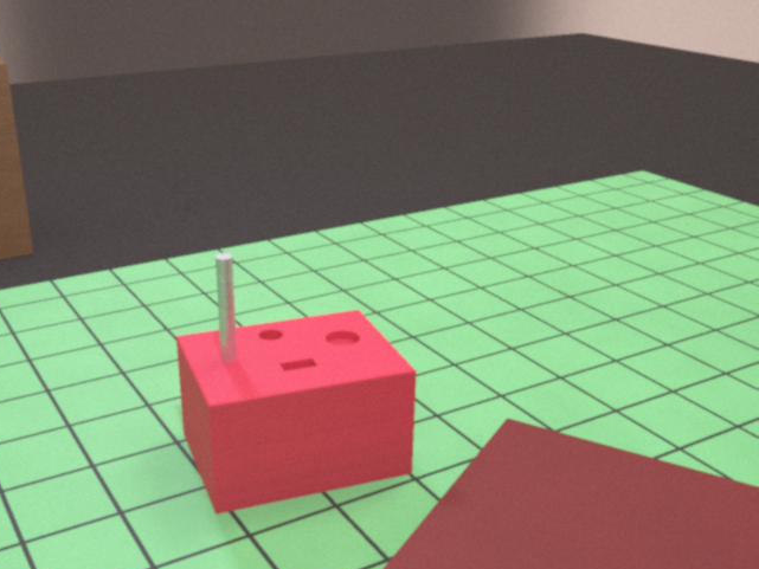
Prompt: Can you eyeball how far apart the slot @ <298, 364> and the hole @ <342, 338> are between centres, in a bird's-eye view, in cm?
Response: 3.1

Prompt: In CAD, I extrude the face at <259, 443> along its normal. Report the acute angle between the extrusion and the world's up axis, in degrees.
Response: 90

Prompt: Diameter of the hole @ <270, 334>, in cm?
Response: 1.1

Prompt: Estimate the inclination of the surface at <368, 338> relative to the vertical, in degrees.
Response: 90

